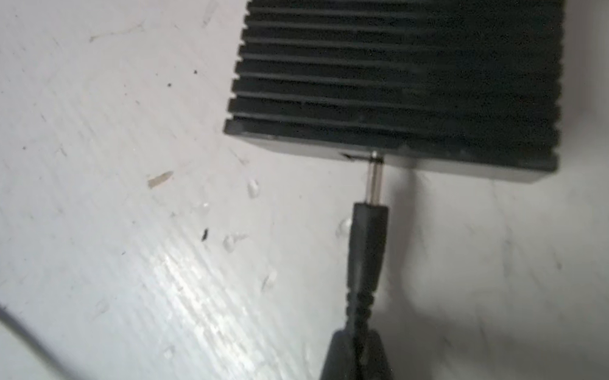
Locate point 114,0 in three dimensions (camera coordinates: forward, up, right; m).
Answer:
(0.136, 0.059, -0.062)

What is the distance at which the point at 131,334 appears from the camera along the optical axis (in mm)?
128

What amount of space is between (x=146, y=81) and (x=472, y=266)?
106 millimetres

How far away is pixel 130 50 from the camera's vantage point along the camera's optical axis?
0.13 metres

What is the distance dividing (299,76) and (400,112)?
0.02 metres

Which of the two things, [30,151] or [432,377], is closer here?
[432,377]

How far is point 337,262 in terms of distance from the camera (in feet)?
0.35

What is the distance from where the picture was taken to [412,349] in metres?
0.10

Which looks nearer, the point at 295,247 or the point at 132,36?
the point at 295,247

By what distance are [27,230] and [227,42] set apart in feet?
0.27

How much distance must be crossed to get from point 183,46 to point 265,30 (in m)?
0.05

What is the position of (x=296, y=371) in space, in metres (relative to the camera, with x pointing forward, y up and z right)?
(0.111, -0.041, -0.001)

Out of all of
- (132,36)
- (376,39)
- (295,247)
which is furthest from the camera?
(132,36)

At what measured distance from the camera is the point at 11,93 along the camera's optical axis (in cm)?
14.8

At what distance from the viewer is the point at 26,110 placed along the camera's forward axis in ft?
0.48

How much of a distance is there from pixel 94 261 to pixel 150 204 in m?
0.02

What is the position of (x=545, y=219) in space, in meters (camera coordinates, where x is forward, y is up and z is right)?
(0.091, -0.006, 0.056)

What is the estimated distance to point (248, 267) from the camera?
0.383 feet

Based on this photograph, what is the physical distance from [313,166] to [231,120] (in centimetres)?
2.8

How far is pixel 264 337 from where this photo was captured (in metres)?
0.12

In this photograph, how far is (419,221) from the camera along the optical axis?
0.10 meters

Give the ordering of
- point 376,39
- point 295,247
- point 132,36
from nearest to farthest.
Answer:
point 376,39 < point 295,247 < point 132,36

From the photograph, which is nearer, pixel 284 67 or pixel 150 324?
pixel 284 67
